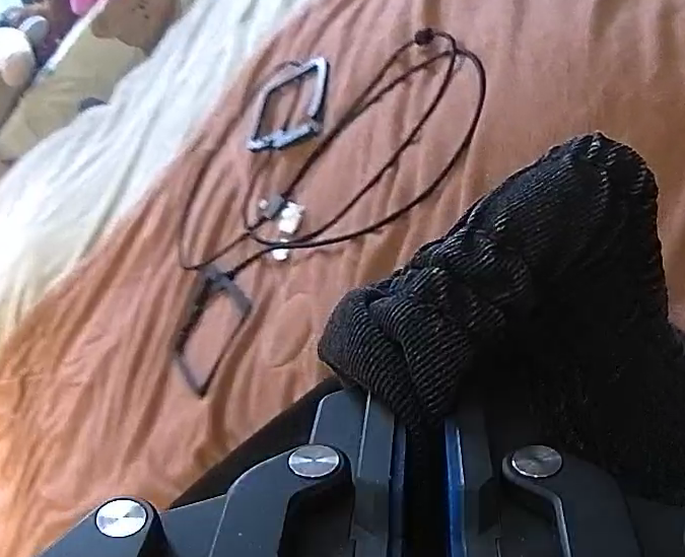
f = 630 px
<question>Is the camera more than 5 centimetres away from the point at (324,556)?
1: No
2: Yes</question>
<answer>2</answer>
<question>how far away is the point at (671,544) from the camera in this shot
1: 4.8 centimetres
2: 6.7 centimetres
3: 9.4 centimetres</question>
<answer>2</answer>
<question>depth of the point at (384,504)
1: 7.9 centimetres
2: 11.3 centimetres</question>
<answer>1</answer>
